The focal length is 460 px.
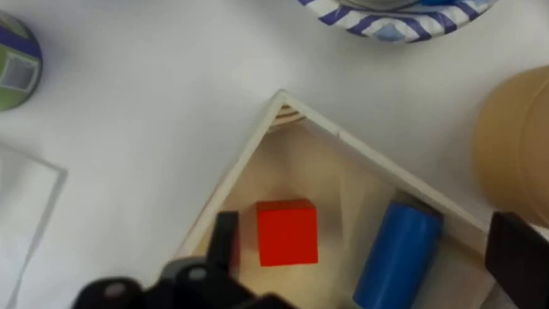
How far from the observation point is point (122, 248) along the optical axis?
0.26m

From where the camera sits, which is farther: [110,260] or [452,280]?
[110,260]

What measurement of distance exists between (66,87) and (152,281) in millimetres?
116

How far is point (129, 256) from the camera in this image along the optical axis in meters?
0.26

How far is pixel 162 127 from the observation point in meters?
0.26

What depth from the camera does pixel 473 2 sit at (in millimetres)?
231

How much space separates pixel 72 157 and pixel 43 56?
0.180ft

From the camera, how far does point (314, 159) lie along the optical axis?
0.855ft

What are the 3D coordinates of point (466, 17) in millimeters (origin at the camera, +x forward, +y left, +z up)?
(231, -95, 67)

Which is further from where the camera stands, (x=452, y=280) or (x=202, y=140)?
(x=202, y=140)

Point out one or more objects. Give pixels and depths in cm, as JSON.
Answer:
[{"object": "orange-red cube", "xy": [287, 234], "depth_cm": 23.5}, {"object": "blue cylinder", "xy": [397, 260], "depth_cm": 24.3}, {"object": "shallow wooden tray", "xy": [247, 153], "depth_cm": 19.9}]

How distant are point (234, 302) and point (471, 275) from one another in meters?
0.17

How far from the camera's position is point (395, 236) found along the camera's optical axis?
244 mm

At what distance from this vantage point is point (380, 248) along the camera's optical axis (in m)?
0.25

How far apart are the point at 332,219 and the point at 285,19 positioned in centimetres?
11.5

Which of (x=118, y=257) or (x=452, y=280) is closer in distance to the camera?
(x=452, y=280)

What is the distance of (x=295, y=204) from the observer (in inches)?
9.64

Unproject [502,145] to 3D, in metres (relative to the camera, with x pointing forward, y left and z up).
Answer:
(0.240, -0.118, 0.005)
